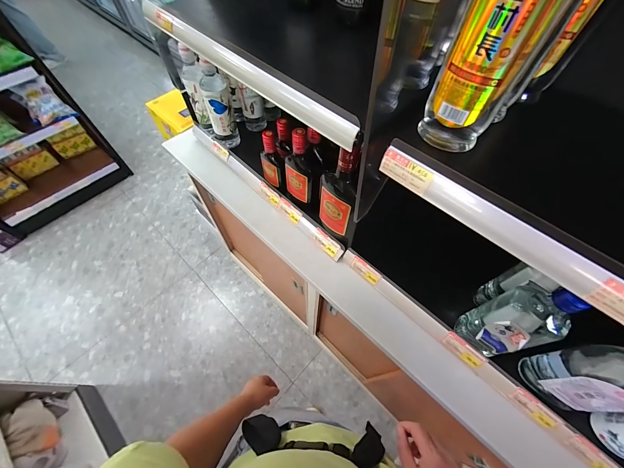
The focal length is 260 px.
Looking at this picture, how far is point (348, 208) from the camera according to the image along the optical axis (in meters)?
0.489

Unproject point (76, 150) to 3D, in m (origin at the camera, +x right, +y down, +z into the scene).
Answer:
(-1.612, -0.570, 1.810)

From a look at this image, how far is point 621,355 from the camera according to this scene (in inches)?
13.88

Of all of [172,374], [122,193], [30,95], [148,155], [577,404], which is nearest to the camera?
[577,404]

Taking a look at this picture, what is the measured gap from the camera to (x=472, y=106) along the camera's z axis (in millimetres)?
293

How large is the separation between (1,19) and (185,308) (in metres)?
1.627

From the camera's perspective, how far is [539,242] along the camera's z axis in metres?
0.263

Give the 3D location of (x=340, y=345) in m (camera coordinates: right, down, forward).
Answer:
(0.115, 0.447, 1.062)

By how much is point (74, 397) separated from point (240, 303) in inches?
28.84

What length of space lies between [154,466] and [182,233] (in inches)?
58.60

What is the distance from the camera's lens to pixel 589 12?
0.957 ft

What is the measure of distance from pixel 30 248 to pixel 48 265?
0.182m

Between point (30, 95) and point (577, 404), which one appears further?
point (30, 95)

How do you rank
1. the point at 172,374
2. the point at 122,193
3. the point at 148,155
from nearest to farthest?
the point at 172,374 → the point at 122,193 → the point at 148,155

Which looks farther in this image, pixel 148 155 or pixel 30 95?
pixel 148 155

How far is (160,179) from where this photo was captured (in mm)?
1826

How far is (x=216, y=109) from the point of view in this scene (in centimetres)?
65.8

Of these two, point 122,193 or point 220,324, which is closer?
point 220,324

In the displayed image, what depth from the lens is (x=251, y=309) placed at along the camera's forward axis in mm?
1324

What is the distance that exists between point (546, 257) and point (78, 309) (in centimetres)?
178.6

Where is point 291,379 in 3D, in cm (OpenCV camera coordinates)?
(-9.0, 65.3, 119.1)

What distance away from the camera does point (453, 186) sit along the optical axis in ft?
0.983

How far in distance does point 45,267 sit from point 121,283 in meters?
0.459
